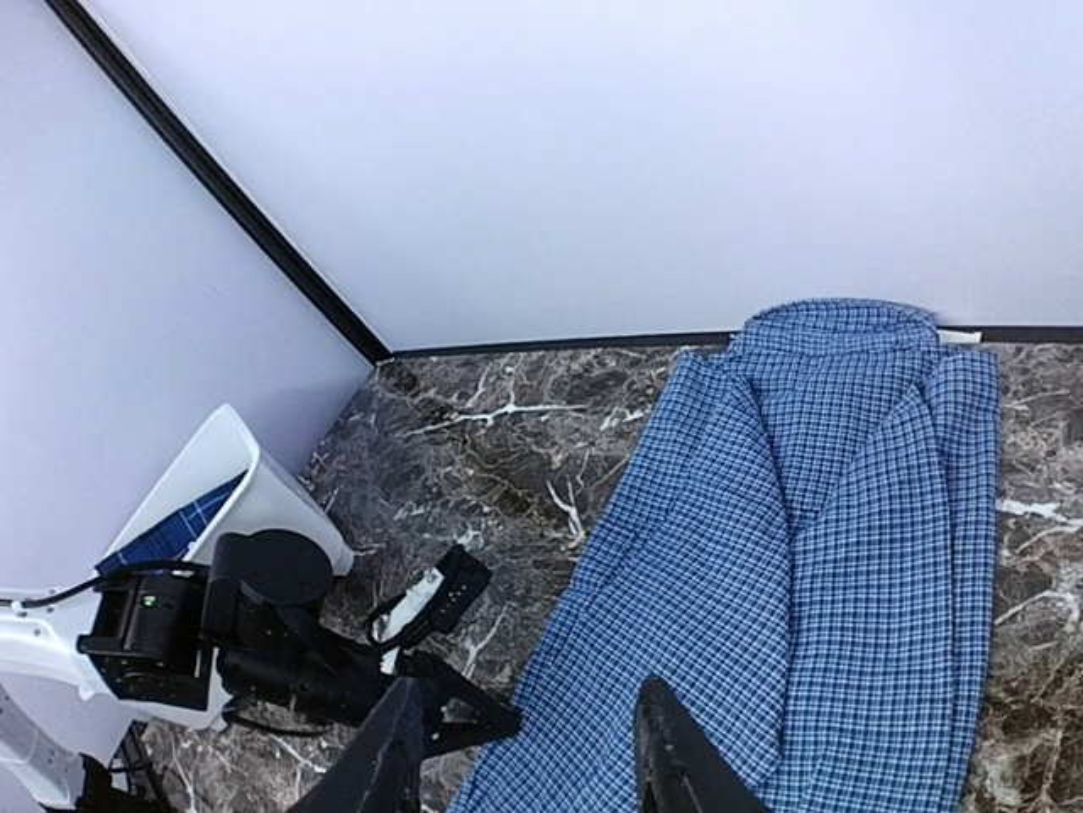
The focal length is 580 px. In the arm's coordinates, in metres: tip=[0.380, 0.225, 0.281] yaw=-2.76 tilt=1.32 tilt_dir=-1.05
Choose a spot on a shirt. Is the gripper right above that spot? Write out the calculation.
Shirt: at (813, 508)
Where the gripper would land: (766, 810)
Error right in the image ≈ 0.074 m
Error up in the image ≈ 0.186 m
Image right, in the arm's axes = (cos(yaw), sin(yaw)) = (cos(-2.76), sin(-2.76)) = (-0.928, -0.372)
Image up, in the arm's axes = (-sin(yaw), cos(yaw)) = (0.372, -0.928)
Move = error right · image right + error up · image up = 0.074 · (-0.928, -0.372) + 0.186 · (0.372, -0.928) = (0.001, -0.200) m
Goal = tip + move = (0.380, 0.225) + (0.001, -0.200) = (0.381, 0.025) m
Distance to move = √(0.001² + (-0.200)²) = 0.200 m
Lined up (within 0.02 m)? 0.200 ≥ 0.02, so no
